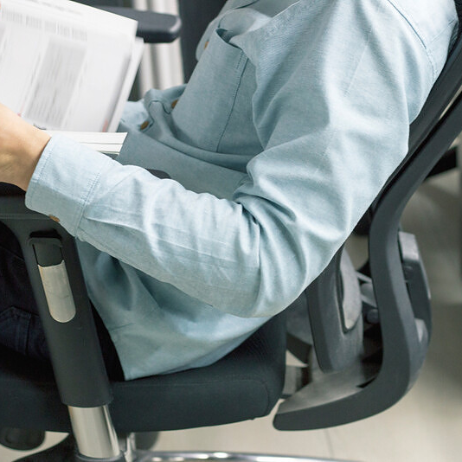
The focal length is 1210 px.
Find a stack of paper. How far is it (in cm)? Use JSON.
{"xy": [97, 140], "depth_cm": 152.7}
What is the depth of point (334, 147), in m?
1.415
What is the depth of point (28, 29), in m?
1.617
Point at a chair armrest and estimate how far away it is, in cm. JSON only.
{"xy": [150, 23], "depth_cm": 208.9}
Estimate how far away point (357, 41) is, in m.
1.415
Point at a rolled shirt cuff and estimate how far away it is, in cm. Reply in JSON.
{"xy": [65, 181], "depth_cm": 144.6}
